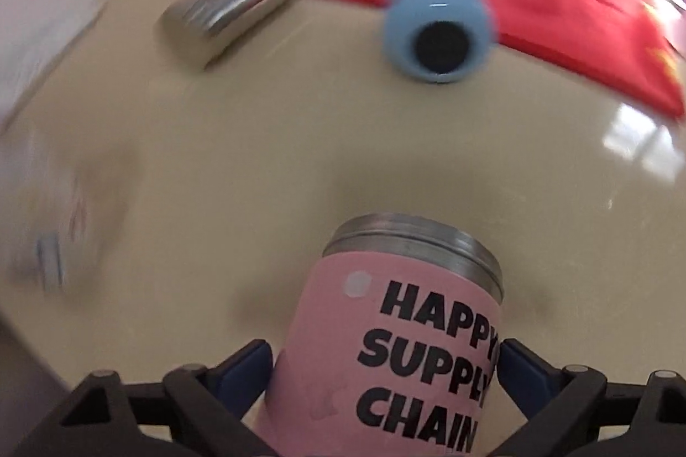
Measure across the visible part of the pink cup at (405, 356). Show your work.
Physical size ≈ 6.3 cm
Edges: (292, 323), (490, 382)
Size in the image = sqrt((490 - 292)^2 + (382 - 323)^2) = 207 px
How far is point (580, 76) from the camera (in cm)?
33.3
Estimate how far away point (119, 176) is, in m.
0.247
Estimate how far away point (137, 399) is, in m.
0.076
